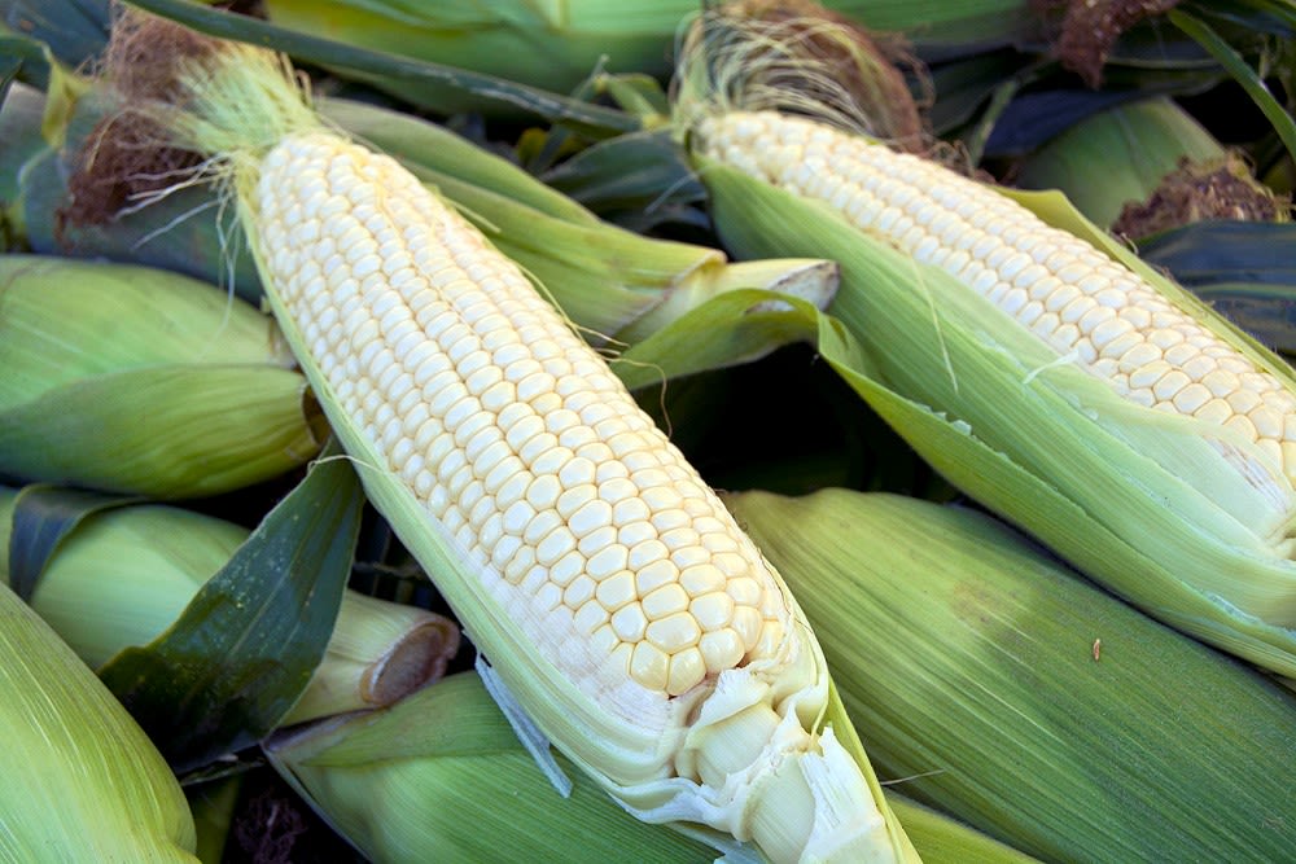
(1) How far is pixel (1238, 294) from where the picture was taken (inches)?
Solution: The depth is 19.4 in.
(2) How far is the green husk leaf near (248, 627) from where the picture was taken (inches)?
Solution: The depth is 17.2 in.
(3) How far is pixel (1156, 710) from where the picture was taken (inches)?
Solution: The depth is 15.4 in.
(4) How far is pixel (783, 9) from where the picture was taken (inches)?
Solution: The depth is 22.7 in.
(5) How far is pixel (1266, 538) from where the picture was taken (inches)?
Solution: The depth is 15.3 in.
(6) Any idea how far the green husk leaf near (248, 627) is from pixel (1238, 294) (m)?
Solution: They're about 0.294 m apart.
